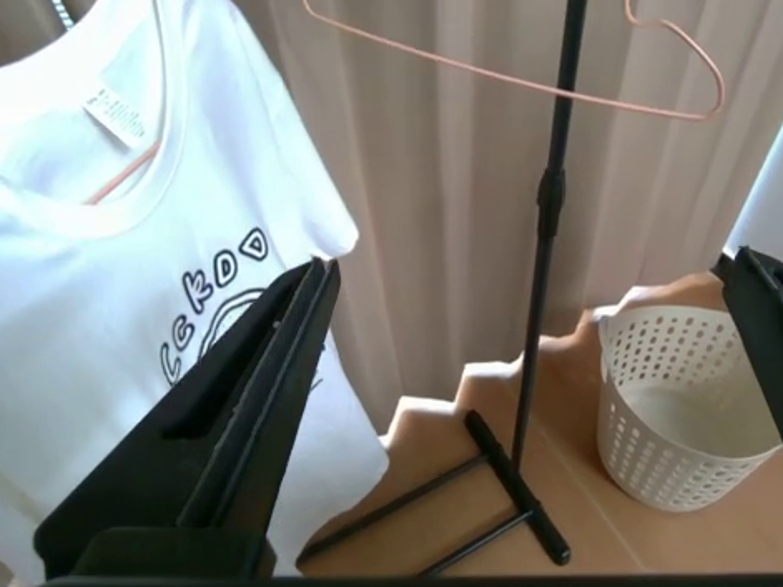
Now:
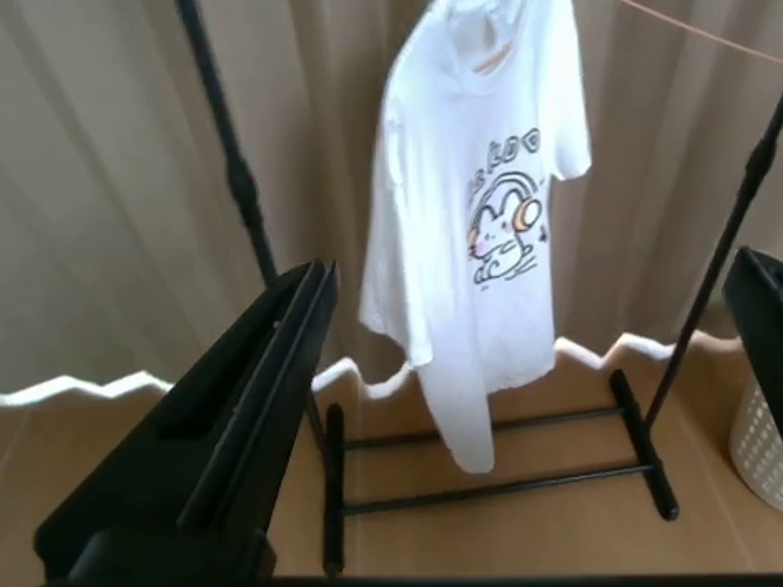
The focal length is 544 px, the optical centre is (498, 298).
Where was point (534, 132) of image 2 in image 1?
[254, 233]
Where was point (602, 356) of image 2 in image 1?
[452, 399]
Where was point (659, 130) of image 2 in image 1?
[432, 166]
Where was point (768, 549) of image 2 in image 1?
[664, 555]
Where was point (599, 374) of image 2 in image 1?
[454, 419]
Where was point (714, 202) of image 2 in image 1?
[516, 220]
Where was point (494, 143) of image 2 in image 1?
[190, 274]
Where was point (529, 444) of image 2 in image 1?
[396, 535]
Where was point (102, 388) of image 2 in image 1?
out of view
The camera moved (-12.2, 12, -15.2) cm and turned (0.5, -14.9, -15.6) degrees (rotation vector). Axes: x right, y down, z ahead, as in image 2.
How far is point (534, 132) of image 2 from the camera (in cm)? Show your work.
In image 1: (254, 233)
Lens distortion: small
Without the rotation = (254, 233) rotated by (-0.5, 14.9, 15.6) degrees = (431, 202)
Shift in x = 431 − 534 = -103 px
Pixels from centre = 431 − 498 = -67 px
Depth = (focal length × move right − pixels from centre × move ahead) ÷ shift = (544 × (-12.2) − (-67) × (-15.2)) ÷ (-103) = (-6636.8 − 1018.4) ÷ (-103) = -7655.2 ÷ (-103) = 74.3 cm
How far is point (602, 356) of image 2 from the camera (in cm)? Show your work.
In image 1: (452, 399)
Lens distortion: small
Without the rotation = (452, 399) rotated by (-0.5, 14.9, 15.6) degrees = (566, 408)
Shift in y = 408 − 356 = 52 px
Pixels from centre = 408 − 298 = 110 px
Depth = (focal length × move down − pixels from centre × move ahead) ÷ shift = (544 × 12 − 110 × (-15.2)) ÷ 52 = (6528 − (-1672)) ÷ 52 = 8200 ÷ 52 = 157.7 cm
